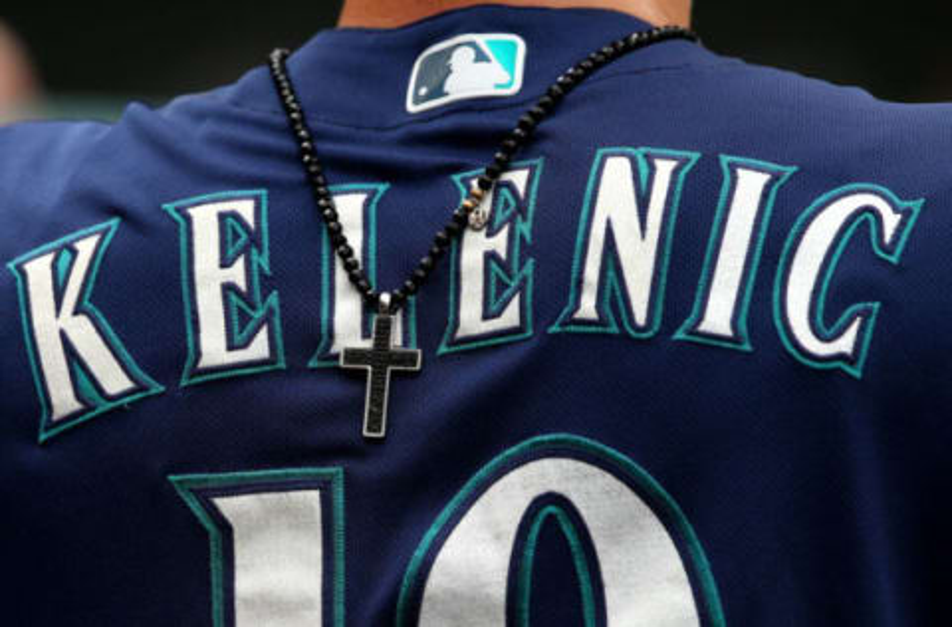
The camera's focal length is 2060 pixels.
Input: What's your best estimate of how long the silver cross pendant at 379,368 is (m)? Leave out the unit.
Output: 0.053
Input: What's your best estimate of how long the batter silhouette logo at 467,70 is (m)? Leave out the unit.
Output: 0.048
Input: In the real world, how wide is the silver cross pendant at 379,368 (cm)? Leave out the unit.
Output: 2.8
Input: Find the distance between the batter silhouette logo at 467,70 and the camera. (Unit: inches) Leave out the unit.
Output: 31.4
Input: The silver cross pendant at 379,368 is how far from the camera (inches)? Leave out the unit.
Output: 30.0
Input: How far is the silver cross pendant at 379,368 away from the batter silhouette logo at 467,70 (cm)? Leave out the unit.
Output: 12.4
